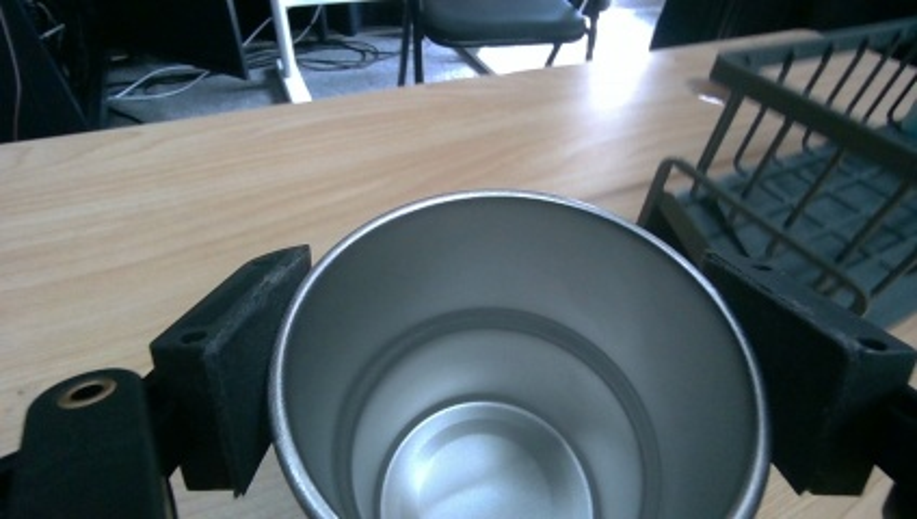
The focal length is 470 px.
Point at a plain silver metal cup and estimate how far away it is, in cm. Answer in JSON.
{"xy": [513, 373], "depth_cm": 11.7}
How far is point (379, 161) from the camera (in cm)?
29.1
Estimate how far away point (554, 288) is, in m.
0.098
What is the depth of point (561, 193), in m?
0.278
